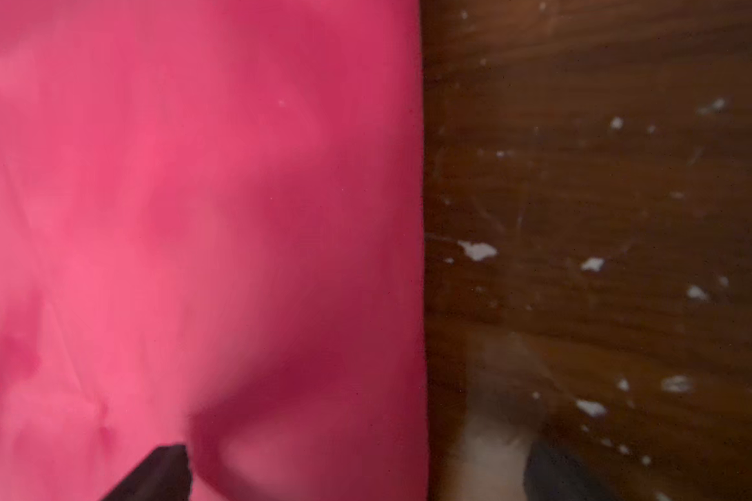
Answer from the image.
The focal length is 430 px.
(1) If the end effector should aim straight at the cloth at (x=129, y=119), what in-plane move is needed? Answer in a sentence.
Solution: Lining the jaws up with the cloth at (x=129, y=119) requires a translation of 0.047 m to the left and 0.066 m up.
(2) 0.07 m forward along the gripper axis — would that still leave it short of the cloth at (x=129, y=119)? Write 1 for yes and 0 for no.
Solution: 0
